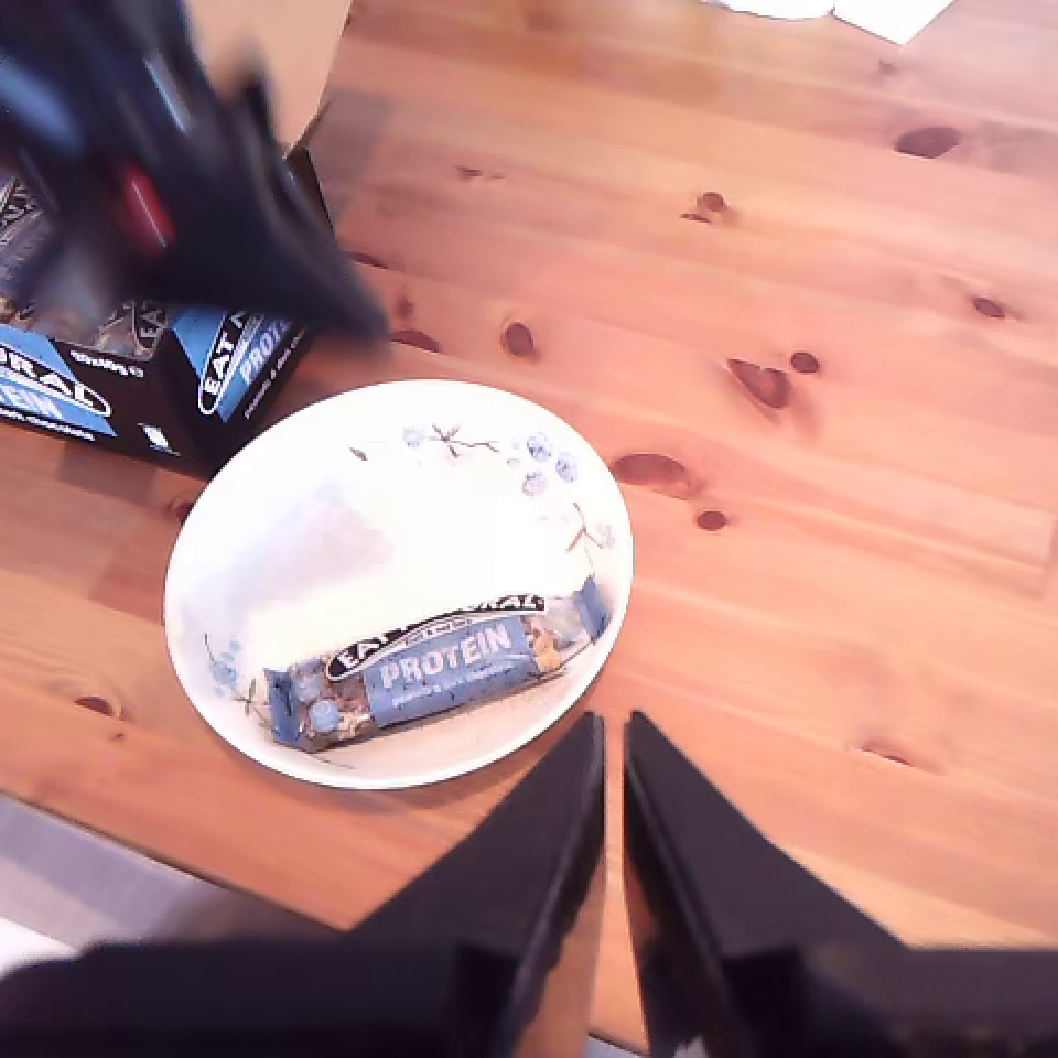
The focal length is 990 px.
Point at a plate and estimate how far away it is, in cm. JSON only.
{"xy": [397, 505], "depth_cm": 46.8}
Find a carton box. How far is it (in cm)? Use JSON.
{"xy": [181, 402], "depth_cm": 43.8}
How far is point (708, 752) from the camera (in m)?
0.410
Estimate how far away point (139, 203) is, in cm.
24.4
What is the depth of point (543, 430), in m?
0.458
